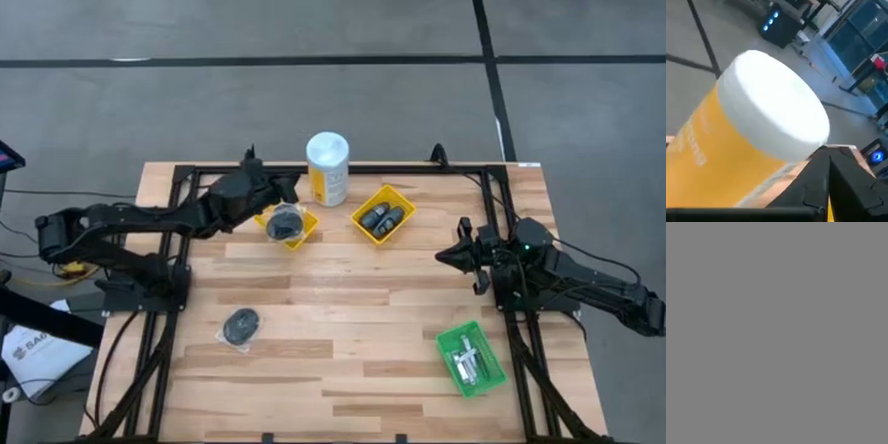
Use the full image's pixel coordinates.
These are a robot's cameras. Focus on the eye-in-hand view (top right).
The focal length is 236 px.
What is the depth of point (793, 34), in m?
3.432
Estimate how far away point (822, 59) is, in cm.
462.8
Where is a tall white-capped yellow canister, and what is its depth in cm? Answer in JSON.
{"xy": [746, 150], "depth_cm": 18.0}
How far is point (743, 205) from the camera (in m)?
0.224
